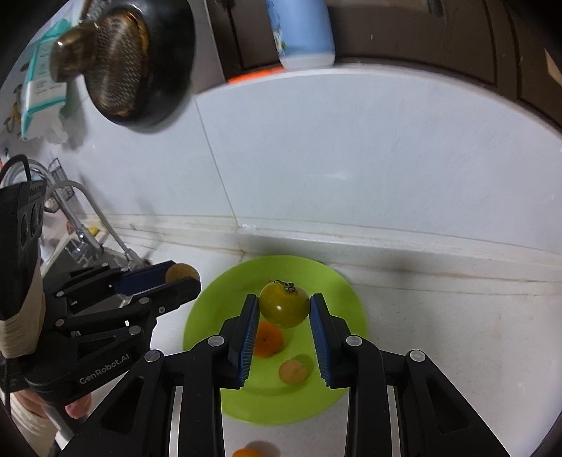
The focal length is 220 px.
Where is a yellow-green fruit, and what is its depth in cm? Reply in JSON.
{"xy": [283, 303], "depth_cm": 11.1}
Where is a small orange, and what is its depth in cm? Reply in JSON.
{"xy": [268, 345], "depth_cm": 20.6}
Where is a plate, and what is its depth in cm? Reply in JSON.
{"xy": [266, 400], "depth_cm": 18.0}
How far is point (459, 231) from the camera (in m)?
0.214
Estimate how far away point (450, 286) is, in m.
0.238
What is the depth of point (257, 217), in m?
0.310
